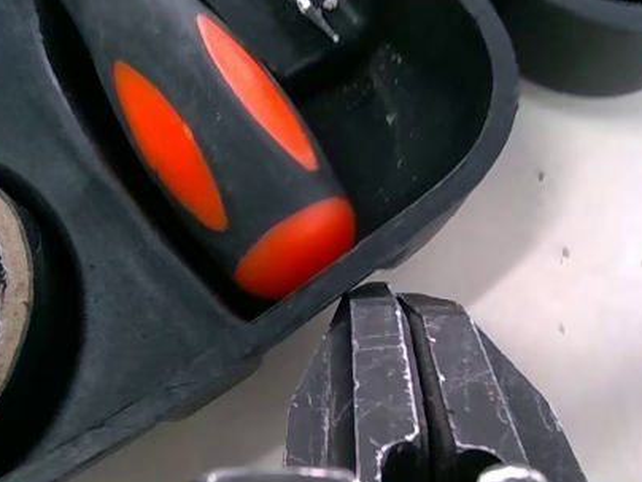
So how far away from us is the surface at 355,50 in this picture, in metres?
0.133 metres

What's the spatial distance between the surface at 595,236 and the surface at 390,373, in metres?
0.076 metres

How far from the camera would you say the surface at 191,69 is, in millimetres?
107 millimetres

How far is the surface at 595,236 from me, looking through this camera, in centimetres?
12.7 centimetres

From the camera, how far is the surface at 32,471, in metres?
0.087 metres

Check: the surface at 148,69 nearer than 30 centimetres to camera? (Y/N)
Y

